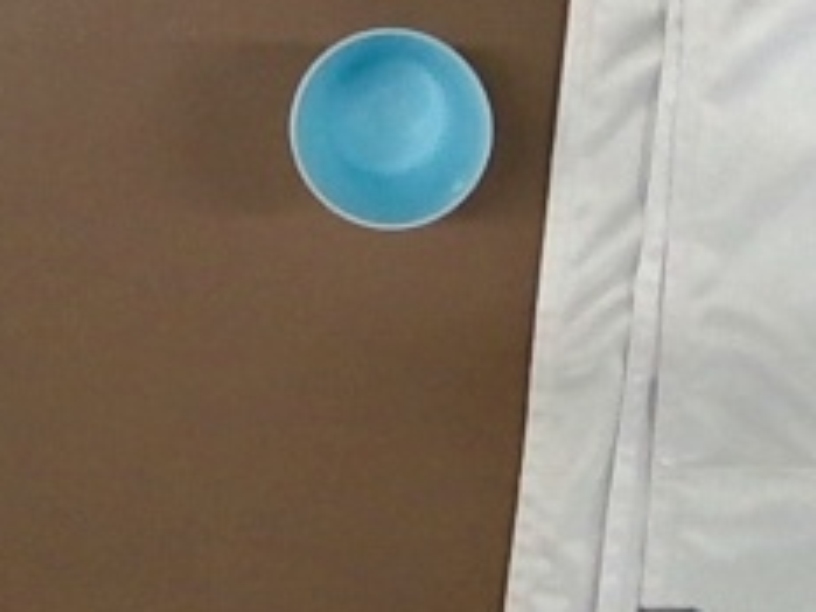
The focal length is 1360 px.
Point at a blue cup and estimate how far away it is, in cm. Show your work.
Location: (393, 110)
Opposite edges: (292, 129), (492, 129)
Span in pixels = 492 − 292 = 200 px
True span ≈ 8.5 cm
Depth = focal length × true span / span in pixels = 1360 × 8.5 / 200 = 57.8 cm
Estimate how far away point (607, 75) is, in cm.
59.4
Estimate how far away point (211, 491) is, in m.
0.618
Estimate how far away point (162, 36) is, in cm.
60.0
